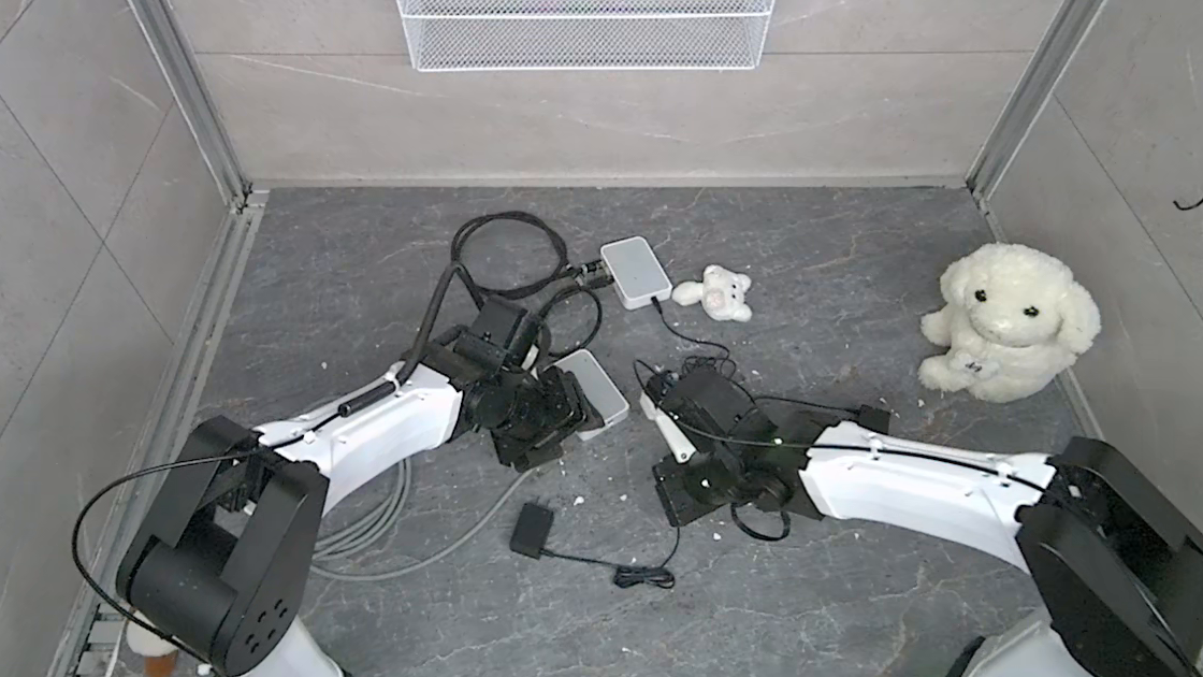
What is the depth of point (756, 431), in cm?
70.2
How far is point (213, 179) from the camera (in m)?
1.23
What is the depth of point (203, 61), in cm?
110.5
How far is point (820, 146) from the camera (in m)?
1.23
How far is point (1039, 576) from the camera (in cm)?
46.3
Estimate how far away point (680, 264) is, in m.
1.14
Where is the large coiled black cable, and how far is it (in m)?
(482, 219), 1.173 m
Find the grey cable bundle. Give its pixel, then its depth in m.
(406, 477), 0.913 m
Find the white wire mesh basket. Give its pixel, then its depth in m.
(646, 6), 0.962 m
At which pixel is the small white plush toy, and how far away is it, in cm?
(720, 292), 105.2 cm
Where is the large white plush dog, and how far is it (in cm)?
(1009, 326), 86.9 cm
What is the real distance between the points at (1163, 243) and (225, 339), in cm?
118.7
